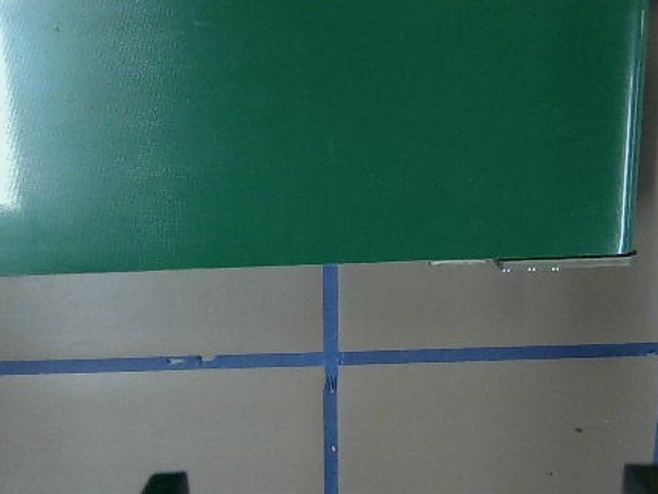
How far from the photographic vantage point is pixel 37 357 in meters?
0.486

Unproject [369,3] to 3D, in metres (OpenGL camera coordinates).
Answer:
(0.021, 0.126, -0.365)

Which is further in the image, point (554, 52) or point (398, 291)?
point (398, 291)

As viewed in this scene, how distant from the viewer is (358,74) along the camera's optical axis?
375mm

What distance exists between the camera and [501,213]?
39.4 cm

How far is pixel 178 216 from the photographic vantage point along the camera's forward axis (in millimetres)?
392

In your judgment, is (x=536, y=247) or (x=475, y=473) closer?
(x=536, y=247)

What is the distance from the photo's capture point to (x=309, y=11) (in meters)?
0.366

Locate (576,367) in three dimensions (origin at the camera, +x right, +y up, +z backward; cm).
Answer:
(17.2, -8.4, -49.5)

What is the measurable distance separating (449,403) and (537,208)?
172mm

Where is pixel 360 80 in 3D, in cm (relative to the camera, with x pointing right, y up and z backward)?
(1.7, 8.9, -37.6)

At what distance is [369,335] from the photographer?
0.486 metres

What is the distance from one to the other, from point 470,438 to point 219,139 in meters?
0.280

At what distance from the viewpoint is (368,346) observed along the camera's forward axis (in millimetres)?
488

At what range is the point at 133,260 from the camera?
397 millimetres

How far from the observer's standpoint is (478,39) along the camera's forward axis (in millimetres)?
371

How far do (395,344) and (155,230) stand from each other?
0.186 metres

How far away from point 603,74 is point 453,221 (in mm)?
112

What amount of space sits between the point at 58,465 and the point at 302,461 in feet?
0.559

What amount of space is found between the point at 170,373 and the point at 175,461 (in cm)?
6.7

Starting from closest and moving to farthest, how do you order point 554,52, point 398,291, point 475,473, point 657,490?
1. point 657,490
2. point 554,52
3. point 398,291
4. point 475,473

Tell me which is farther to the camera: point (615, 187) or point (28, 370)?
point (28, 370)

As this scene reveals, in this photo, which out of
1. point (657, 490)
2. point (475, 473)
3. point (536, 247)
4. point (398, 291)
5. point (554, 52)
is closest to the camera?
point (657, 490)
